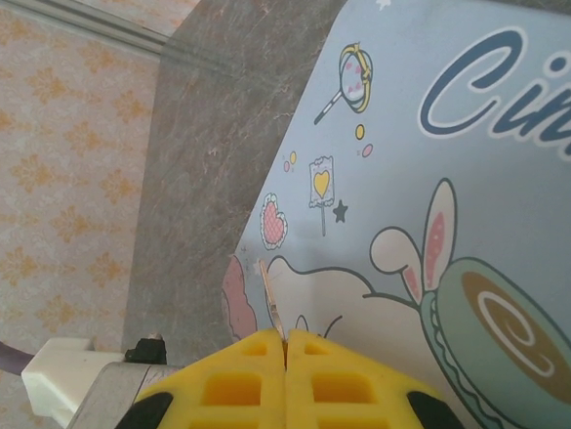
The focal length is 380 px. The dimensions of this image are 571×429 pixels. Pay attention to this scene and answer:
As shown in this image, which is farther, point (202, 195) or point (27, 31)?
point (27, 31)

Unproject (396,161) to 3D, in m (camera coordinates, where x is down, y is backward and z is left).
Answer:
(-0.013, -0.095, -0.028)

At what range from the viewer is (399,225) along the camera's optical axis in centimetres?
9.2

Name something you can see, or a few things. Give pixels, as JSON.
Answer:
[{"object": "key", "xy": [272, 302]}]

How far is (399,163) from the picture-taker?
94 mm

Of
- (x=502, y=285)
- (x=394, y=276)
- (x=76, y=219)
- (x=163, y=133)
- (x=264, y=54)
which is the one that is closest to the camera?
(x=502, y=285)

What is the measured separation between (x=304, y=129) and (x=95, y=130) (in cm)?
61.0

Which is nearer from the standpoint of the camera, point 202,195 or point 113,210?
point 202,195

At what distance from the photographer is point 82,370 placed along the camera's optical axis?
11.7cm

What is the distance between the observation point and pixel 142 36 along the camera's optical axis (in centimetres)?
64.7

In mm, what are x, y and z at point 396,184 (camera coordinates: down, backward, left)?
(-8, -94, -28)

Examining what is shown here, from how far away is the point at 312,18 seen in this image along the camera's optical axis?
0.863ft

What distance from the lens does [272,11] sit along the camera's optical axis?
1.033 ft

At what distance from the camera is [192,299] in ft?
1.255

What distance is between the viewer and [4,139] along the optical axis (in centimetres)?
56.8

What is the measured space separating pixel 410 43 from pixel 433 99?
0.017 meters

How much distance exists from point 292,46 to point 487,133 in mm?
236
